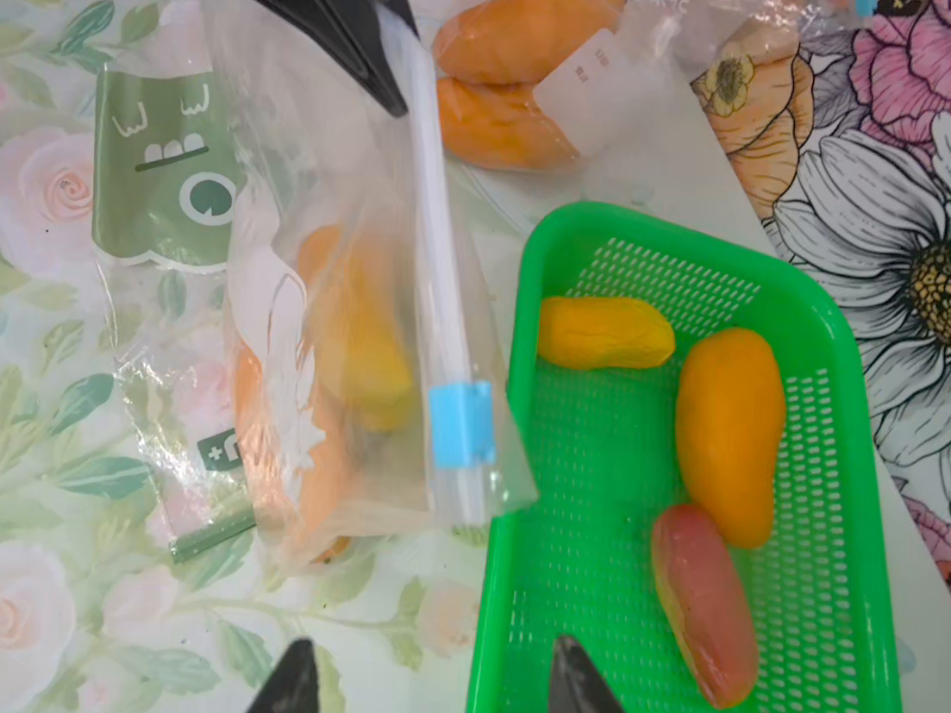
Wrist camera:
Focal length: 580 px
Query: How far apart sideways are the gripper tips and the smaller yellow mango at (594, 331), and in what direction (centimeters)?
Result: Close to 11.8 cm to the right.
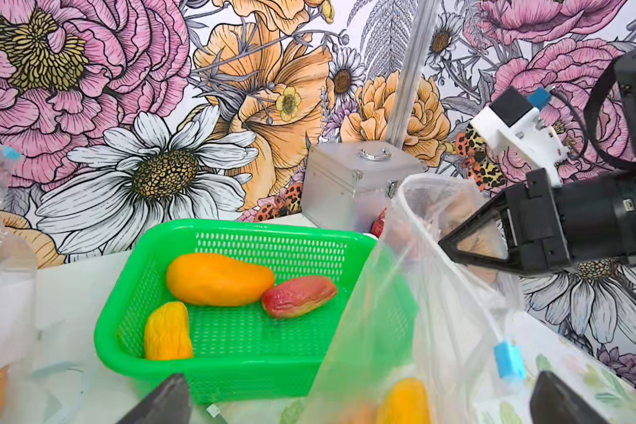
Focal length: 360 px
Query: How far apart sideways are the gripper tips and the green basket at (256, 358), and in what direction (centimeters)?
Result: Close to 11.4 cm to the left.
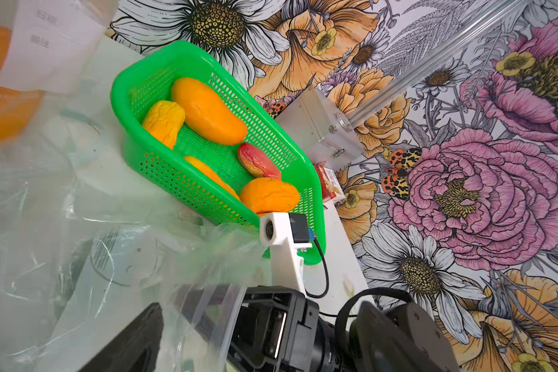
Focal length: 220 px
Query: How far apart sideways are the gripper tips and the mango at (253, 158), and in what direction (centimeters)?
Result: Close to 2.0 cm to the left.
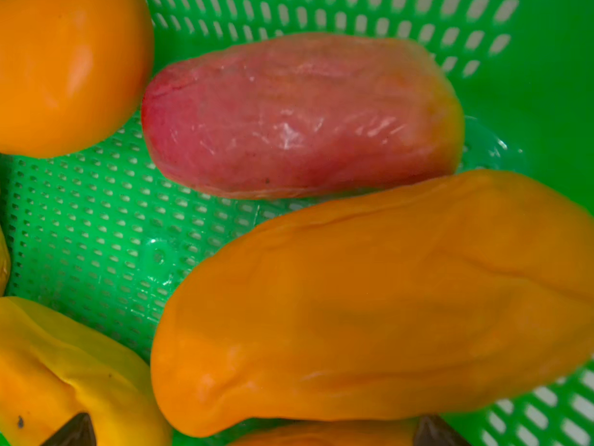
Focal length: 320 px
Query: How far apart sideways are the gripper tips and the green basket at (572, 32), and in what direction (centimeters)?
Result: Close to 8.3 cm to the right.
